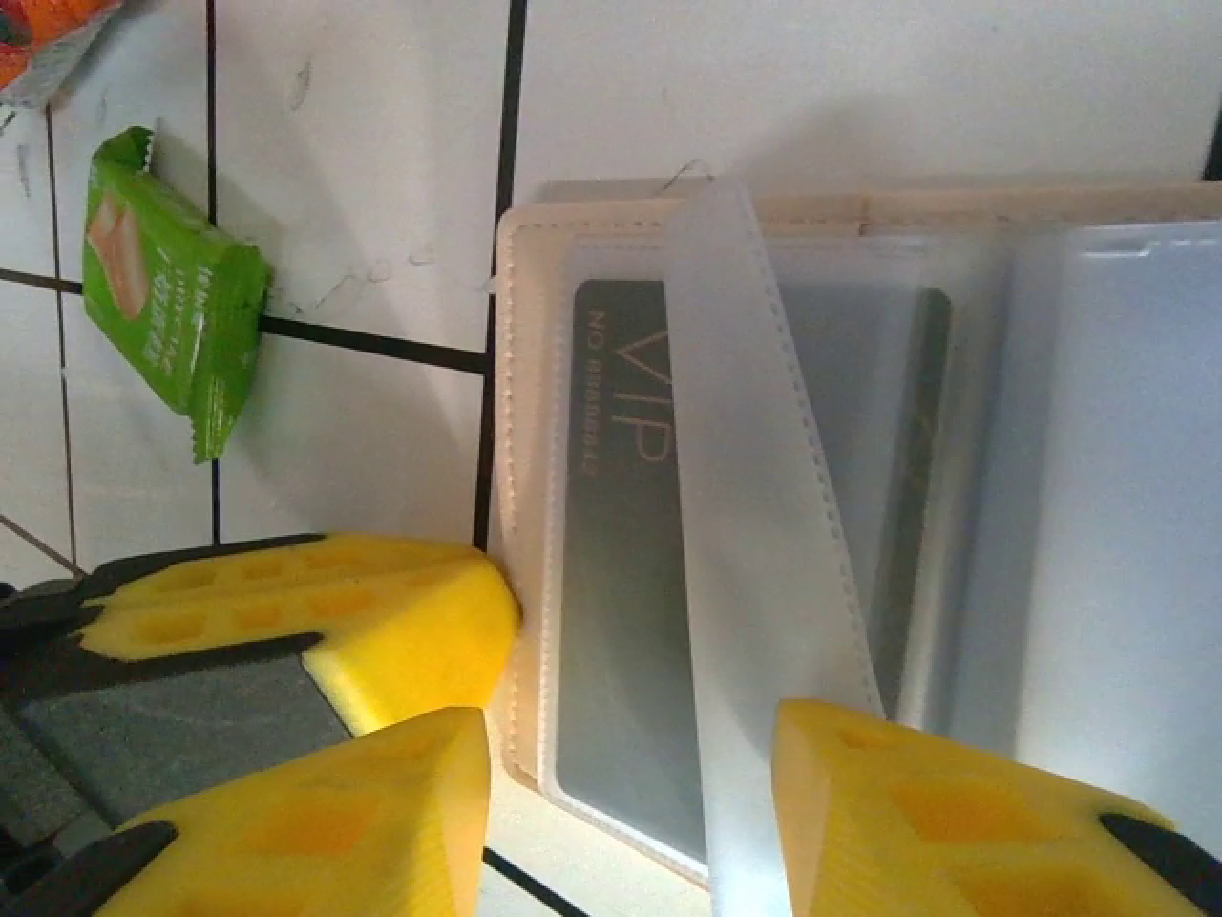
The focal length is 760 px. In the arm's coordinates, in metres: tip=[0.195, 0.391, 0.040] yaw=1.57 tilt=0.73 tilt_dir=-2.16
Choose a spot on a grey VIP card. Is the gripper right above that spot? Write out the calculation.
Grey VIP card: pixel (619, 631)
Spot straight below the gripper: (680, 712)
Error right in the picture ≈ -0.016 m
Error up in the picture ≈ 0.007 m
Picture right, in the arm's axes = (cos(yaw), sin(yaw)) = (cos(1.57), sin(1.57)) = (0.001, 1.000)
Picture up, in the arm's axes = (-sin(yaw), cos(yaw)) = (-1.000, 0.001)
Move = error right × picture right + error up × picture up = -0.016 × (0.001, 1.000) + 0.007 × (-1.000, 0.001) = (-0.007, -0.016) m
Target = tip + move = (0.195, 0.391) + (-0.007, -0.016) = (0.188, 0.375) m
Distance to move = √((-0.007)² + (-0.016)²) = 0.017 m
Lined up (within 0.02 m)? 0.017 < 0.02, so yes
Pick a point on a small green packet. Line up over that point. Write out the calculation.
Small green packet: pixel (172, 287)
Spot straight below the gripper: (680, 712)
Error right in the picture ≈ -0.132 m
Error up in the picture ≈ 0.071 m
Picture right, in the arm's axes = (cos(yaw), sin(yaw)) = (cos(1.57), sin(1.57)) = (0.001, 1.000)
Picture up, in the arm's axes = (-sin(yaw), cos(yaw)) = (-1.000, 0.001)
Move = error right × picture right + error up × picture up = -0.132 × (0.001, 1.000) + 0.071 × (-1.000, 0.001) = (-0.071, -0.132) m
Target = tip + move = (0.195, 0.391) + (-0.071, -0.132) = (0.124, 0.259) m
Distance to move = √((-0.071)² + (-0.132)²) = 0.150 m
Already lined up (within 0.02 m)? 0.150 ≥ 0.02, so no
